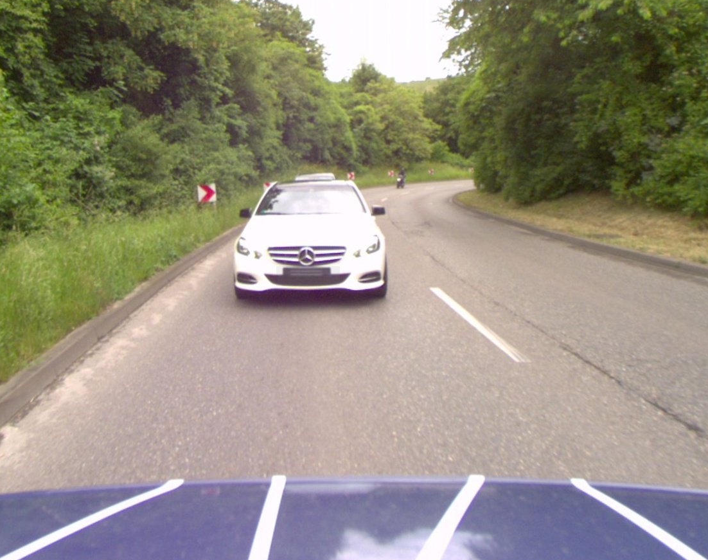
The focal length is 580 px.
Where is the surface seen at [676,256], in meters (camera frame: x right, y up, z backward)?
(5.15, 0.46, -10.36)

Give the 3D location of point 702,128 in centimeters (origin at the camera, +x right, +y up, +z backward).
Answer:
(681, 305, -1228)

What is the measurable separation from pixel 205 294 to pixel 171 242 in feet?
7.49

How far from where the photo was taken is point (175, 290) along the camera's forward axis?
27.8ft

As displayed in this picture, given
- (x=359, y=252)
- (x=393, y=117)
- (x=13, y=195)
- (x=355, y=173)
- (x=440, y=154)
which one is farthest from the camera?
(x=440, y=154)

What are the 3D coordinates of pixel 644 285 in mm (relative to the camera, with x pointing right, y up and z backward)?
(3878, -18, -8689)

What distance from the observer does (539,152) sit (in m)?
20.4

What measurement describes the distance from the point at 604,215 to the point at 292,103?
24.9m

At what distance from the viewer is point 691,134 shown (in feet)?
41.5

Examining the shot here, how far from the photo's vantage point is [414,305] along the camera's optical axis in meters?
7.54

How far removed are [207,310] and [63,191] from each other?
5.53 metres

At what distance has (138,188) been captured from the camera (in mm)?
13697

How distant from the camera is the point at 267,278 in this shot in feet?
22.6

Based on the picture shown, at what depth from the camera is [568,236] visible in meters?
13.3

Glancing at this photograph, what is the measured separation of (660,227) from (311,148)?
34.6 m

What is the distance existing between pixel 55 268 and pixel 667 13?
12234 millimetres

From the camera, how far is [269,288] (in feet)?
21.5

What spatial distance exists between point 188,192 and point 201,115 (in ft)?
14.6

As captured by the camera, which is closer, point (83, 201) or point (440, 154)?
point (83, 201)

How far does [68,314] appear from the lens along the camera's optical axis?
551cm

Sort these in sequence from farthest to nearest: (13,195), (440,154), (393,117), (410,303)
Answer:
(440,154) > (393,117) > (13,195) > (410,303)

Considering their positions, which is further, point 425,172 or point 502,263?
point 425,172

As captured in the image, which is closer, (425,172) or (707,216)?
(707,216)
